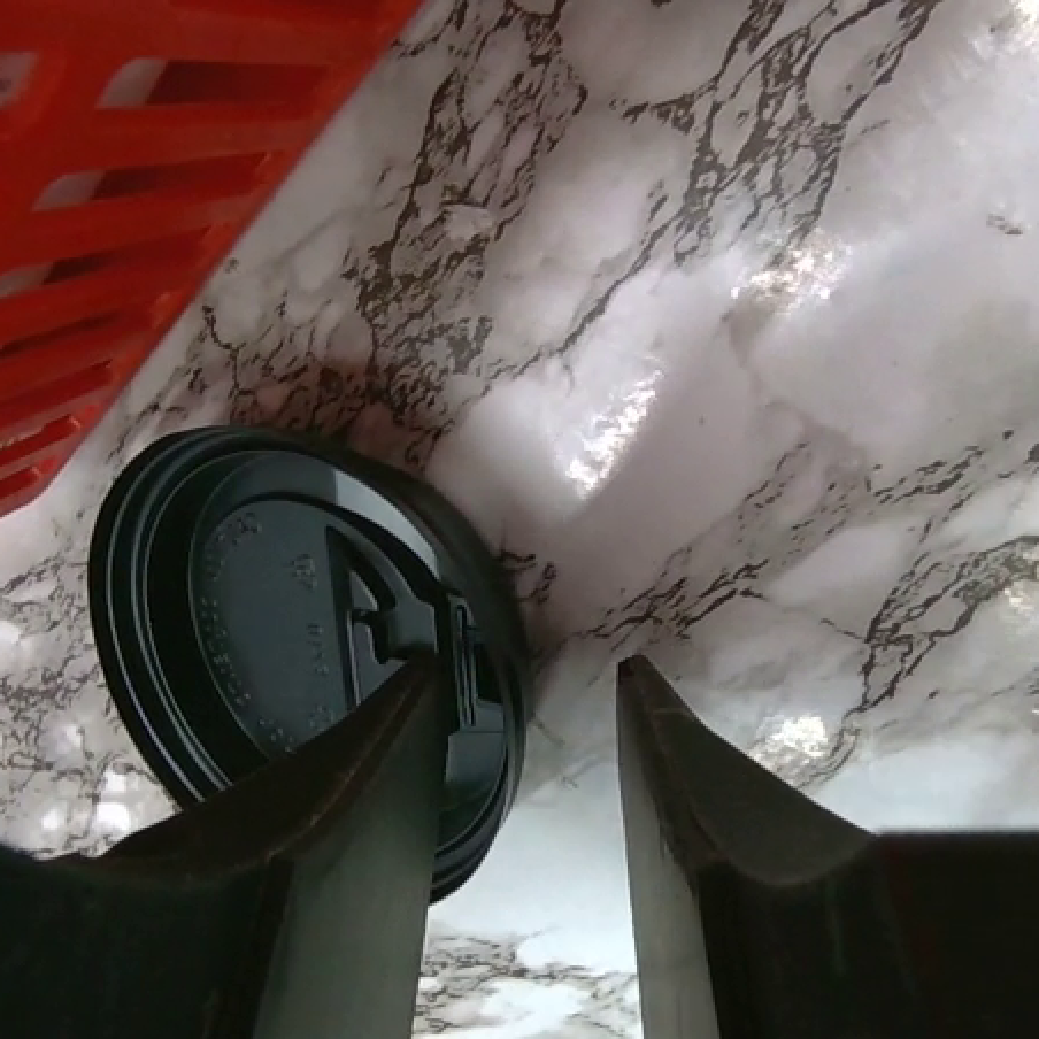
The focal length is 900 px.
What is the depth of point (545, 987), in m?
0.190
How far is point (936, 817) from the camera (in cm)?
14.8
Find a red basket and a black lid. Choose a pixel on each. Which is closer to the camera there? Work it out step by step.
Red basket: at (49, 166), depth ≈ 8.5 cm
Black lid: at (274, 568), depth ≈ 16.1 cm
Comparison: 8.5 < 16.1
Answer: red basket
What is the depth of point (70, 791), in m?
0.220
